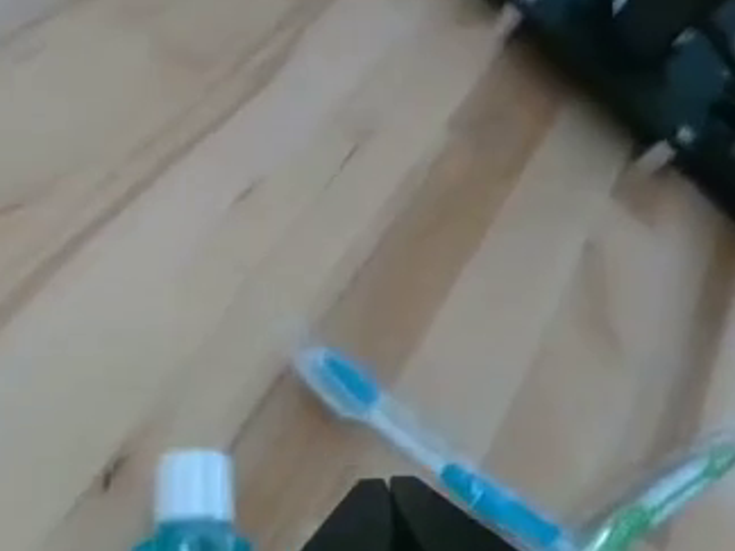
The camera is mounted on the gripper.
How wide is the white cap at pixel (193, 475), so I know how far to open the claw? 0.021 m.
What's the z-distance of the white cap at pixel (193, 475) from the camera? 0.205 m.
